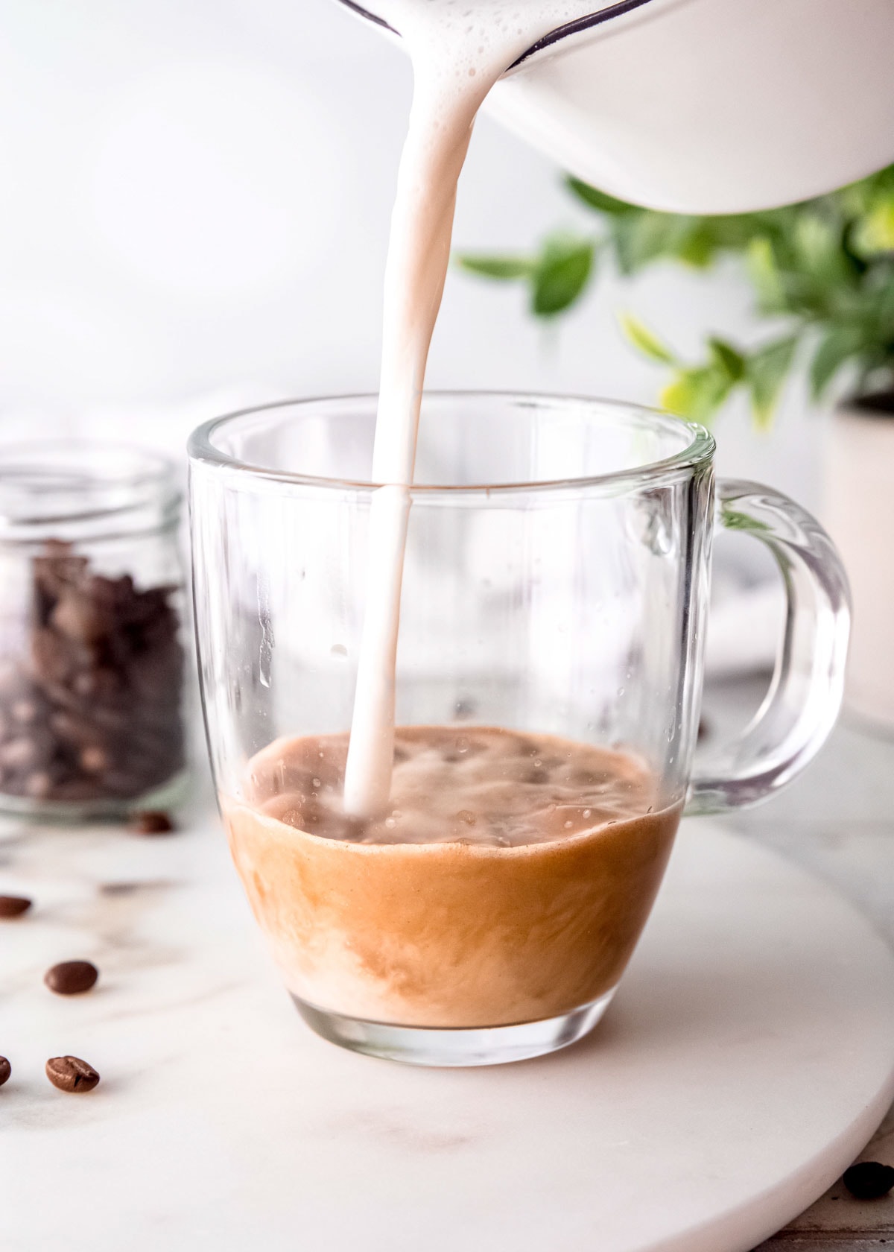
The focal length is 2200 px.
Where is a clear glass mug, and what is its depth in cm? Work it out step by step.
Location: (474, 659)
Edges: (390, 1054), (565, 399)
Size in pixels = √((565 - 390)² + (1054 - 399)²) = 678 px
Physical size ≈ 10.8 cm
Depth = focal length × physical size / size in pixels = 2200 × 10.8 / 678 = 35.0 cm
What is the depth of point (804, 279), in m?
0.522
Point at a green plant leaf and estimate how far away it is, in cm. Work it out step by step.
Location: (769, 375)
Edges: (756, 423), (779, 340)
Size in pixels = √((779 - 756)² + (423 - 340)²) = 86 px
Physical size ≈ 2.0 cm
Depth = focal length × physical size / size in pixels = 2200 × 2.0 / 86 = 51.2 cm
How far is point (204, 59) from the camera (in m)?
0.616
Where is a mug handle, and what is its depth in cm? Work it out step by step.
Location: (796, 659)
Edges: (766, 797), (799, 506)
Size in pixels = √((799 - 766)² + (797 - 506)²) = 293 px
Physical size ≈ 5.0 cm
Depth = focal length × physical size / size in pixels = 2200 × 5.0 / 293 = 37.5 cm
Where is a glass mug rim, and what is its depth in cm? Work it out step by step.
Location: (483, 489)
Edges: (187, 445), (713, 445)
Size in pixels = 713 - 187 = 526 px
Physical size ≈ 8.3 cm
Depth = focal length × physical size / size in pixels = 2200 × 8.3 / 526 = 34.7 cm
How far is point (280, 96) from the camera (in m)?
0.618
